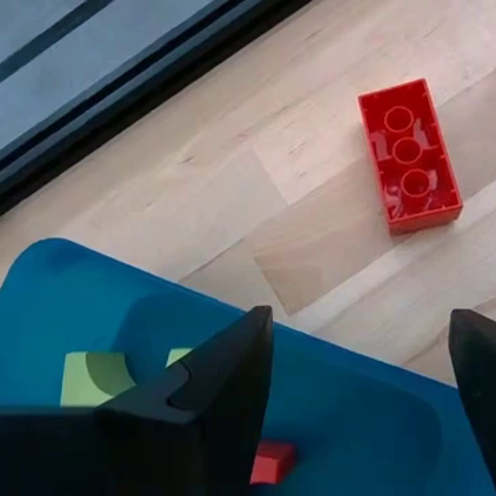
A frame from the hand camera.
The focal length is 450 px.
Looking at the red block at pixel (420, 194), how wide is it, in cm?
3.1 centimetres.
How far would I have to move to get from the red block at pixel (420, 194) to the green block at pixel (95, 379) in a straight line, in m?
0.160 metres.
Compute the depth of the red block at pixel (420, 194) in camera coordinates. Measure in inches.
7.5 inches.
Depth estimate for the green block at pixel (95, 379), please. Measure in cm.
19.0 centimetres.
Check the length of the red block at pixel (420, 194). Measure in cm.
6.6 centimetres.
